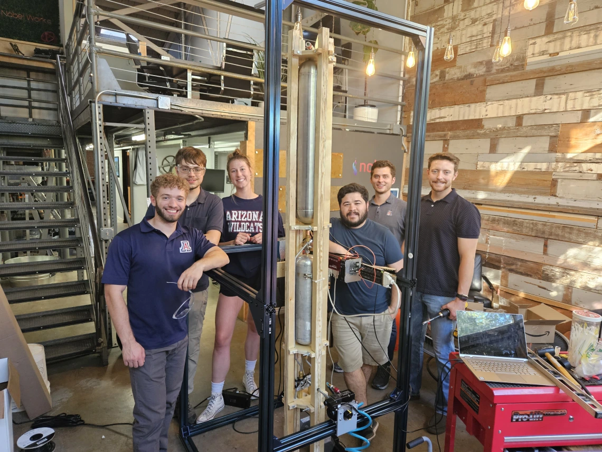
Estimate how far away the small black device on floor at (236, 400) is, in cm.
257.6
